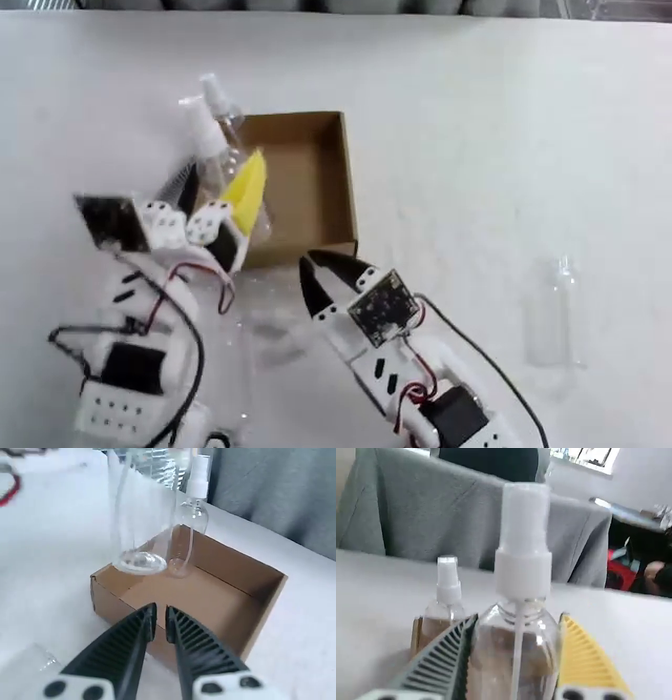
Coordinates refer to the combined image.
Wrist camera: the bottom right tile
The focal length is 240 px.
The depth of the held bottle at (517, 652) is four inches.
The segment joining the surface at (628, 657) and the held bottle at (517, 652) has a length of fifteen inches.
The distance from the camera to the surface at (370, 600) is fourteen inches.
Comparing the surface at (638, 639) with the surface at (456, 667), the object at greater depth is the surface at (638, 639).
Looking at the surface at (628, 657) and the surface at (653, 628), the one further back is the surface at (653, 628).
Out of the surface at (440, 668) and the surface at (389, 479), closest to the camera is the surface at (440, 668).
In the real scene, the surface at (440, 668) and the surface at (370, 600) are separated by thirteen inches, point to point.
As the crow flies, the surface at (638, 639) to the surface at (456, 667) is nineteen inches.
